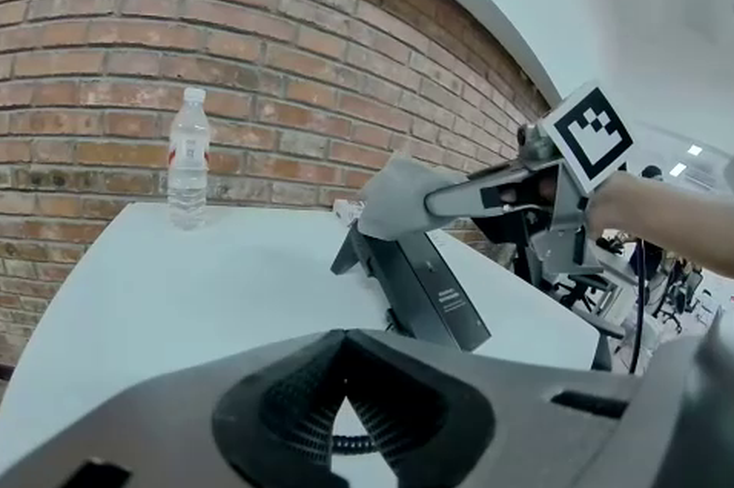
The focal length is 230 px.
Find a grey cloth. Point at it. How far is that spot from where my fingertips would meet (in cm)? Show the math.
Where the fingertips would meet: at (356, 325), depth ≈ 11.0 cm
Grey cloth: at (393, 212), depth ≈ 25.8 cm
Forward = object depth - fingertip depth = 25.8 - 11.0 = 14.8 cm
Right of the fingertips ≈ 5.2 cm
Down from the fingertips ≈ -6.0 cm
Straight-line distance = √(forward² + right² + down²) = √(14.8² + 5.2² + (-6.0)²) = 16.8 cm
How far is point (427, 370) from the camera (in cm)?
6.7
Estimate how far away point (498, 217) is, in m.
0.22
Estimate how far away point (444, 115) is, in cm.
67.0
